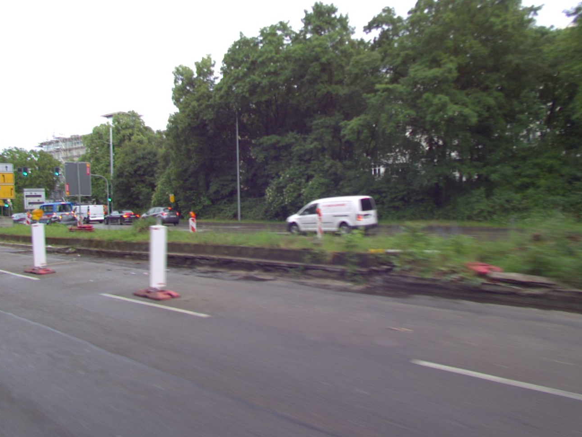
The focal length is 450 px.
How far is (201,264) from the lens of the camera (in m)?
12.7

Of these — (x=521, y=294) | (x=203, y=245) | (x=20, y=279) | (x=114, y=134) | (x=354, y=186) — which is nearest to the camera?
(x=521, y=294)

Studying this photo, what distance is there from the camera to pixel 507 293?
25.5 feet

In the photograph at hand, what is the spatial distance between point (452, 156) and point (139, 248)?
67.0 ft

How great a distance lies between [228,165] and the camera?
46.4 m

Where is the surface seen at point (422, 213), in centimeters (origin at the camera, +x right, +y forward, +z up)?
(870, 3023, 33)

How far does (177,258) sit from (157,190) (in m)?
38.4

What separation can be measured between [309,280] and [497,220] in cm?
1924

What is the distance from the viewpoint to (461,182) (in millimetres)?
30356

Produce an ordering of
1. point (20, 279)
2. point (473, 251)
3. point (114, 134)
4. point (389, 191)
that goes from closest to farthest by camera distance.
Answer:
point (473, 251) → point (20, 279) → point (389, 191) → point (114, 134)

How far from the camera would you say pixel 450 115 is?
2374 cm

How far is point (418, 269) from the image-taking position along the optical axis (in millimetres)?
8953

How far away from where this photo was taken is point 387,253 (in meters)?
9.60

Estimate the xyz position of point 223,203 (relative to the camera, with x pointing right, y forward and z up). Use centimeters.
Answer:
(-692, 4523, 153)

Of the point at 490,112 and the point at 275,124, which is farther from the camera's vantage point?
the point at 275,124

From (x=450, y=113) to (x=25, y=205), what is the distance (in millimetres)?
71553

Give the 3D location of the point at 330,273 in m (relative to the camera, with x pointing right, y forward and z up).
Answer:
(0.85, 9.95, -1.18)

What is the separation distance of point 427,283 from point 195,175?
39507 millimetres

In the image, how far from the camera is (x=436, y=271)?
28.5 feet

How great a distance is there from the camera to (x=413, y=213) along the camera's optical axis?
30.1 meters

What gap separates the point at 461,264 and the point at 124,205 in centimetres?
5464

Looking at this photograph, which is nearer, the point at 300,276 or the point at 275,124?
the point at 300,276

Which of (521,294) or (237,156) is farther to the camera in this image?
(237,156)
